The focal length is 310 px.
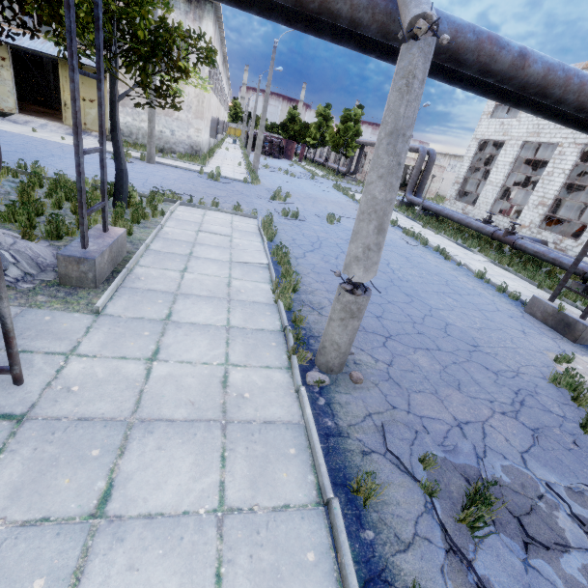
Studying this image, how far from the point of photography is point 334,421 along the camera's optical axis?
4078mm

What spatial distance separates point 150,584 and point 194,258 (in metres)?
6.34

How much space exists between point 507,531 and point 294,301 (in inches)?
190

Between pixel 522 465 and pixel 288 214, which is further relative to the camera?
pixel 288 214

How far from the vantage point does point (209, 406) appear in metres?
3.84

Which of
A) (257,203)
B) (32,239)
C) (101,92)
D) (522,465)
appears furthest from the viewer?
(257,203)

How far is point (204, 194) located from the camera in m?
14.3

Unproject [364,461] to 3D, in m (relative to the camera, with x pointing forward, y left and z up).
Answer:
(3.65, -0.83, -1.97)

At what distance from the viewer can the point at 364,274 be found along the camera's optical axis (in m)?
4.28

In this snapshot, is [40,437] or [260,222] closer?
[40,437]

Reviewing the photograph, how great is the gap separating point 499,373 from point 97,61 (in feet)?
30.1

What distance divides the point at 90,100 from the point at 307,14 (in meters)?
23.6

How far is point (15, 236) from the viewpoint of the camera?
18.9 feet

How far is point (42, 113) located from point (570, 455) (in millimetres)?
36332

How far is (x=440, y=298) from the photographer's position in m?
9.17

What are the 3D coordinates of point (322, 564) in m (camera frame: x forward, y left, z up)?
(2.66, -0.25, -2.31)

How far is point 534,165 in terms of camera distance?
2868cm

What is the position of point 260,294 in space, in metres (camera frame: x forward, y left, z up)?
(6.81, 0.74, 0.00)

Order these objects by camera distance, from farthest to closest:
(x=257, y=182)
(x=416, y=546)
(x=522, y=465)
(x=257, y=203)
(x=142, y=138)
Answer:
(x=142, y=138) > (x=257, y=182) > (x=257, y=203) > (x=522, y=465) > (x=416, y=546)

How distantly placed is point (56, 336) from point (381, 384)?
4.82m

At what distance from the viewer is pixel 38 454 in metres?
2.92

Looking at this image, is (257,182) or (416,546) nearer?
(416,546)

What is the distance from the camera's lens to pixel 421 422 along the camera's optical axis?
4.42 meters
